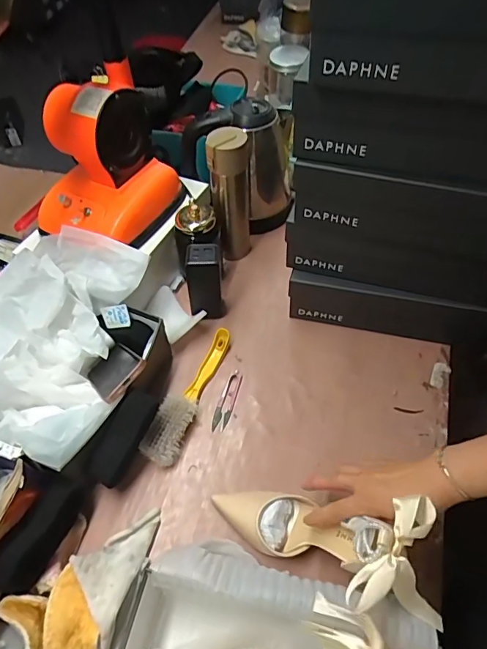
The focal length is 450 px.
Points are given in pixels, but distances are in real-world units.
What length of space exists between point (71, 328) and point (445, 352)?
1.920 ft

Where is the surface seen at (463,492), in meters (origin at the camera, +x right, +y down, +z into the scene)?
(0.215, 0.164, 0.450)

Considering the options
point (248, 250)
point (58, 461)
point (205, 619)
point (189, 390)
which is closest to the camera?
point (205, 619)

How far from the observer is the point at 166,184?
31.69 inches

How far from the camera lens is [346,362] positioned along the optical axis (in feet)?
2.356

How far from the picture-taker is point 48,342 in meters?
0.646

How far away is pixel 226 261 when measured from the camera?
860 mm

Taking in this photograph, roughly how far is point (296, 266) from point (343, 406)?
0.731 ft

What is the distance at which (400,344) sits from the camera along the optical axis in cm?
73.4

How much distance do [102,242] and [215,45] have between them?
1063mm

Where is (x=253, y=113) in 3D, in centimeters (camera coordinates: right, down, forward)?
(1.7, -35.7, 77.2)

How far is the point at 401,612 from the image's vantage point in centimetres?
43.9

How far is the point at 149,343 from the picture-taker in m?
0.659

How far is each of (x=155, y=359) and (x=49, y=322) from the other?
0.551 ft

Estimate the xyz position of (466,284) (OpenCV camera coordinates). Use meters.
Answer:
(0.310, -0.056, 0.644)

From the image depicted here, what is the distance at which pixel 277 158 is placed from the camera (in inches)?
33.71

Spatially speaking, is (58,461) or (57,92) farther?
(57,92)

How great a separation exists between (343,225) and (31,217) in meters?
0.528

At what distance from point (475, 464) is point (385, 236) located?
29.1 centimetres

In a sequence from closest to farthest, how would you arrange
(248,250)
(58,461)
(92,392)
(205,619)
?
(205,619), (58,461), (92,392), (248,250)

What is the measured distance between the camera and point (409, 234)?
57.0cm

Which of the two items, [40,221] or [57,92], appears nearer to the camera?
[57,92]
